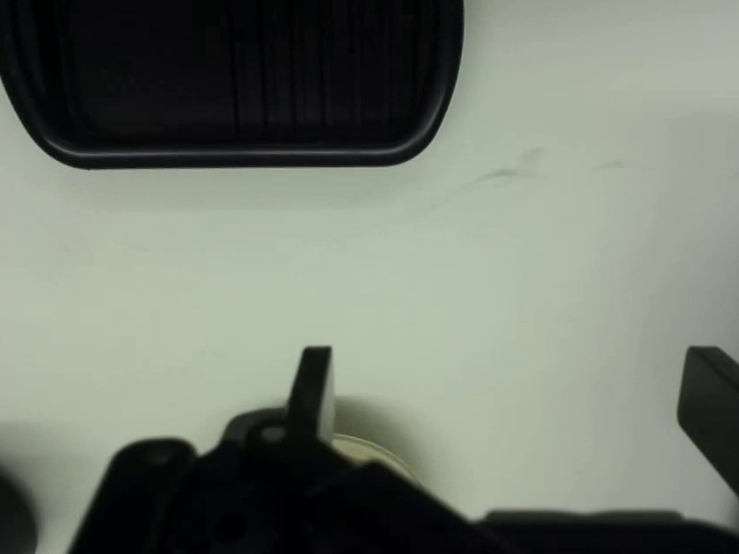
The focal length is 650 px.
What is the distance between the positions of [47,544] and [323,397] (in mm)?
454

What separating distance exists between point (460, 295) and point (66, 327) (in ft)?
0.87

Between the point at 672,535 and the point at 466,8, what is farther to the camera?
the point at 466,8

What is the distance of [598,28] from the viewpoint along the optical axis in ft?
1.27

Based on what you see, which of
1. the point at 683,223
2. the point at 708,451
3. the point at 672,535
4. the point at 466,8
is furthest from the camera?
the point at 683,223

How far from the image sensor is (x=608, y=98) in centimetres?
39.8

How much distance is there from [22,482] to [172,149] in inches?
10.85

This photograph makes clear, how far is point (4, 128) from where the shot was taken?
15.73 inches

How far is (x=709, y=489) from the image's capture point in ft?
1.57

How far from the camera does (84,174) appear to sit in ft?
1.34

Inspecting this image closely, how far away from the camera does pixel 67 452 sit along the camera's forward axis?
18.13 inches

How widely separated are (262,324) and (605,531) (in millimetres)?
358

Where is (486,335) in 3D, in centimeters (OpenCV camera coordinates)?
(8.0, 4.0, 44.0)

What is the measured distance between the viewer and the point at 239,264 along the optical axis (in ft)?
1.39

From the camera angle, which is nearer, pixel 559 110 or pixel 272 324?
pixel 559 110

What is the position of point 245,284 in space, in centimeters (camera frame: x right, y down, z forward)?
(-8.2, 0.5, 42.7)

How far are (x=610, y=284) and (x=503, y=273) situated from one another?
0.239ft

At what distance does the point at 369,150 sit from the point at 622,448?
28.5cm

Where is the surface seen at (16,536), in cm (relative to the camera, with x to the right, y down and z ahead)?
(-24.1, 17.8, 44.2)

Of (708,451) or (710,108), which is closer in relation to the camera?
(708,451)

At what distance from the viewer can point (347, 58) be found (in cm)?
38.6

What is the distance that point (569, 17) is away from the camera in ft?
1.26

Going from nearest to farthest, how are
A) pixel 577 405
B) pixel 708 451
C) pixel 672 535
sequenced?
1. pixel 672 535
2. pixel 708 451
3. pixel 577 405
